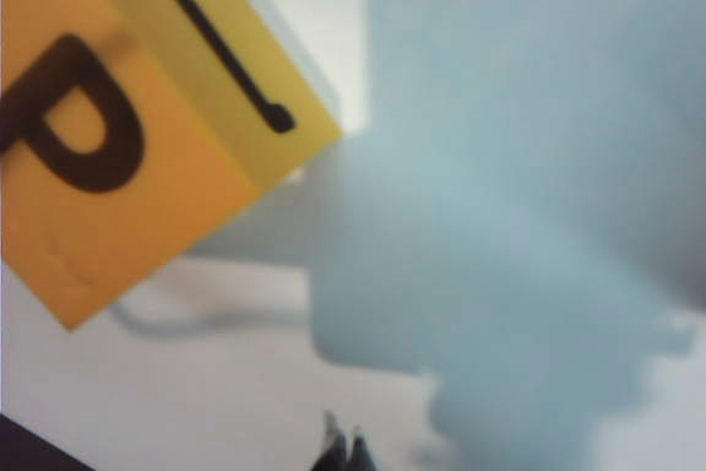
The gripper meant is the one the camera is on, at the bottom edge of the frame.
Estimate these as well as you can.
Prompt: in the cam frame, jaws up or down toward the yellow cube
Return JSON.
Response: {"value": "up"}

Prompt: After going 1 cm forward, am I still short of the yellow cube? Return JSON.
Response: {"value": true}

